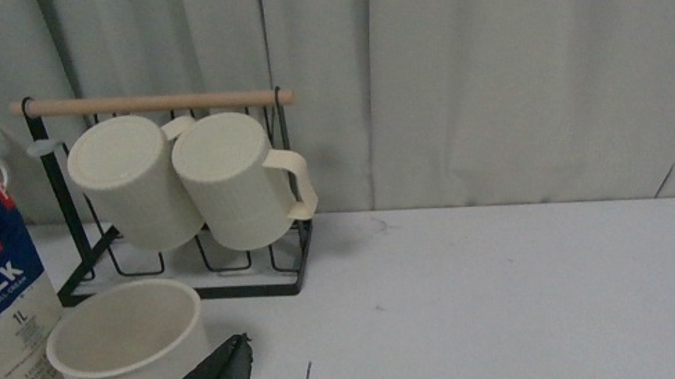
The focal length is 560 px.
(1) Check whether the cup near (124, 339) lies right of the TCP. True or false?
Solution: False
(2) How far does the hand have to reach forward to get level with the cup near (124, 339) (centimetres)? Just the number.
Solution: 23
